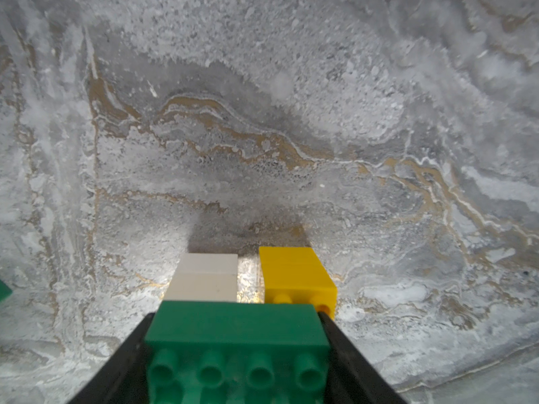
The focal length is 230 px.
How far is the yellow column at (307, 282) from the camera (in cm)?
10.2
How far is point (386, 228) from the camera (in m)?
0.132
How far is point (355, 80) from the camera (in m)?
0.115
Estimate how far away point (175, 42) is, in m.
0.112
